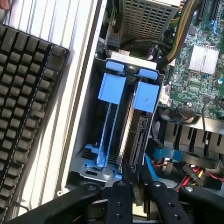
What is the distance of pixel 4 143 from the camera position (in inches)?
12.16

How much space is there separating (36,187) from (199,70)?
0.36 metres

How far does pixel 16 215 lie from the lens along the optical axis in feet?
1.09

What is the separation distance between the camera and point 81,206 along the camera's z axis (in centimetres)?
9.2

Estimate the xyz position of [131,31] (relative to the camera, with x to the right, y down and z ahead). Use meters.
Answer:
(0.025, -0.105, 0.237)

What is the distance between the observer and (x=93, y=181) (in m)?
0.18

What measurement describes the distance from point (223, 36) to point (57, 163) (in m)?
0.37

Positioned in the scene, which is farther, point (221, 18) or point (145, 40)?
point (221, 18)

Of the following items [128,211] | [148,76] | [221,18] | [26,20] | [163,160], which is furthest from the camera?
[26,20]

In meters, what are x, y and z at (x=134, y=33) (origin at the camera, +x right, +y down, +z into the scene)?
(0.030, -0.104, 0.243)

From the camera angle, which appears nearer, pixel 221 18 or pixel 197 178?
pixel 197 178

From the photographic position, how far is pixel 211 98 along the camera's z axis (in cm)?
30.8

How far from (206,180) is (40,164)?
27.8 centimetres

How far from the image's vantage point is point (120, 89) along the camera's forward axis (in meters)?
0.18

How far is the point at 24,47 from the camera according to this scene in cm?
30.7

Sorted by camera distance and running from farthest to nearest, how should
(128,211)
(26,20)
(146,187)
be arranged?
1. (26,20)
2. (146,187)
3. (128,211)

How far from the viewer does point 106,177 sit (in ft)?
0.62

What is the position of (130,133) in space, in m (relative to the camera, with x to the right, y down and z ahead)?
(0.019, 0.021, 0.184)

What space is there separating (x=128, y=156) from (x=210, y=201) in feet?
0.35

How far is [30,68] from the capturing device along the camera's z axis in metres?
0.30

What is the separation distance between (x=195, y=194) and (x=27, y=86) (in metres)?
0.29

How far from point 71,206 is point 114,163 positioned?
13.4 centimetres

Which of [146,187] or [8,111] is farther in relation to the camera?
[8,111]
